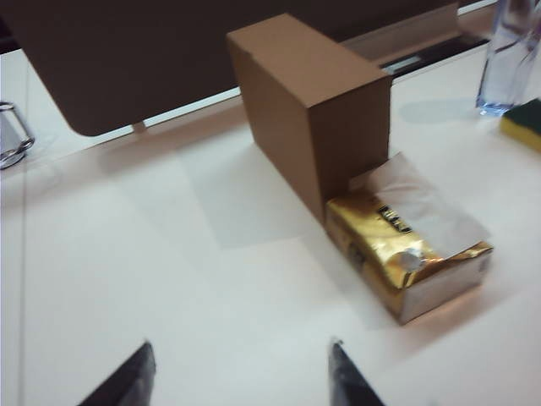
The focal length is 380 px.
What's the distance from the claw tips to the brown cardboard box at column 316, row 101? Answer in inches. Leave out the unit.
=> 11.2
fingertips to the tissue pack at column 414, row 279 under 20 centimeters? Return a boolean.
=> False
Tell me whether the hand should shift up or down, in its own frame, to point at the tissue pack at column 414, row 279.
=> down
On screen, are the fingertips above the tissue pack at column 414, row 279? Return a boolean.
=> False
